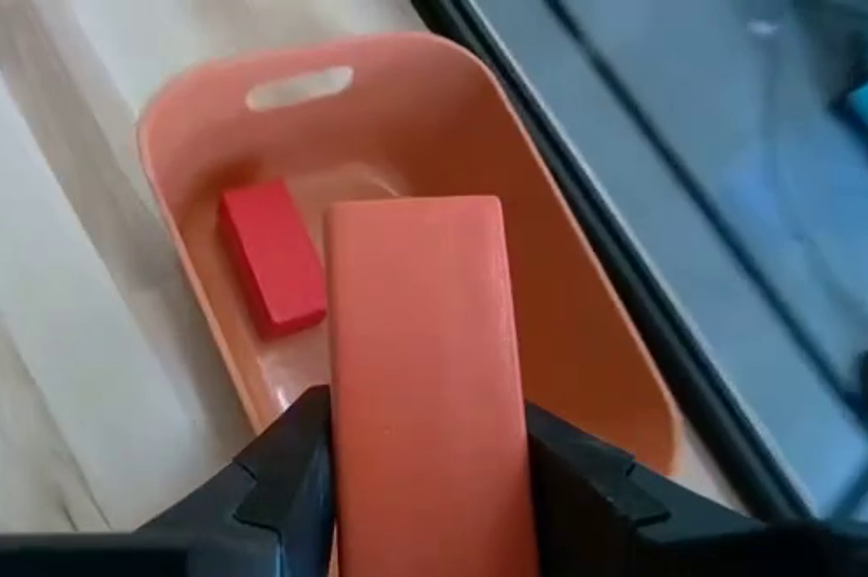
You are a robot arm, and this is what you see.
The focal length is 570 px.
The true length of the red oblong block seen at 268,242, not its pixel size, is 6 centimetres.
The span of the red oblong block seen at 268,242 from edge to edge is 3 centimetres.
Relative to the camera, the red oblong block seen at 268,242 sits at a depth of 24 centimetres.
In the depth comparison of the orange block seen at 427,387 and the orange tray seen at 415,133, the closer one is the orange block.
